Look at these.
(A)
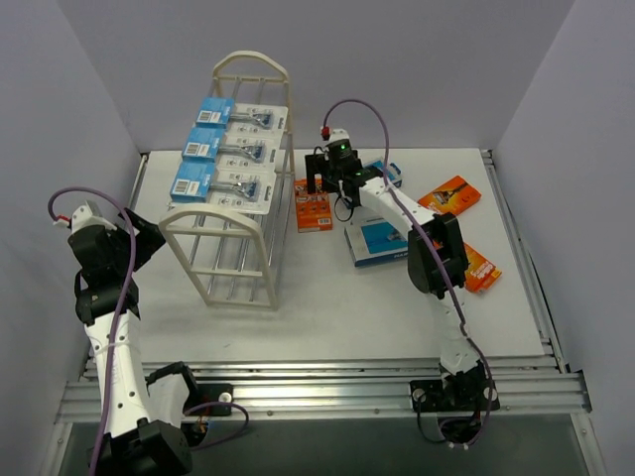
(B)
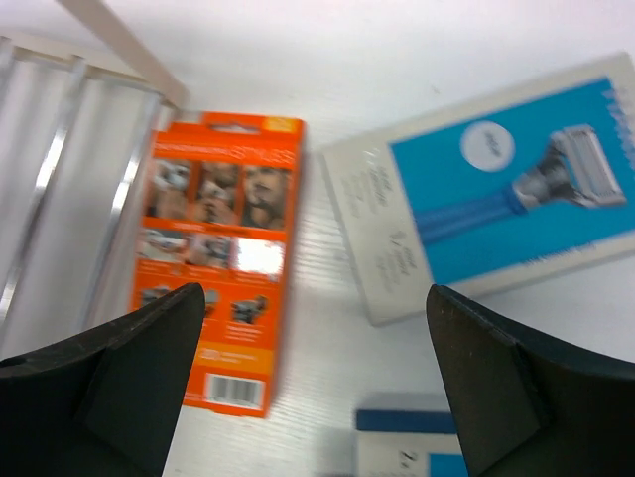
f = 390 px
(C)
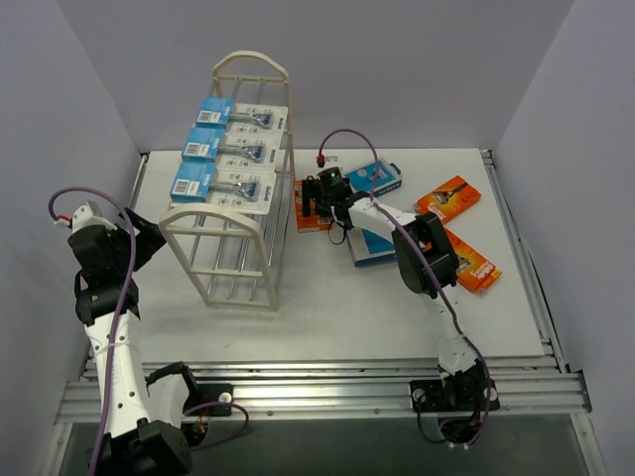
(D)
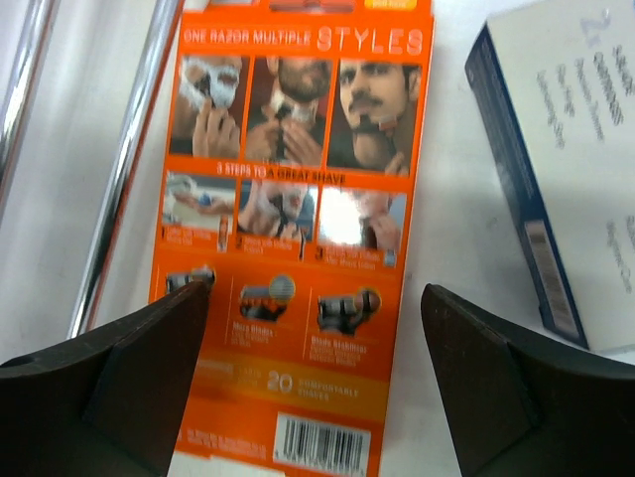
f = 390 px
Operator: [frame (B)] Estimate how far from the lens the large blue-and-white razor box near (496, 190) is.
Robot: Roughly 22.3 centimetres from the viewpoint.
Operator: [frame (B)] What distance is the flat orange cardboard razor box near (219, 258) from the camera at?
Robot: Around 24.7 centimetres.
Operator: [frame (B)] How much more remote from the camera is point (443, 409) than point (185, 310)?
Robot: It's 12.0 centimetres farther away.
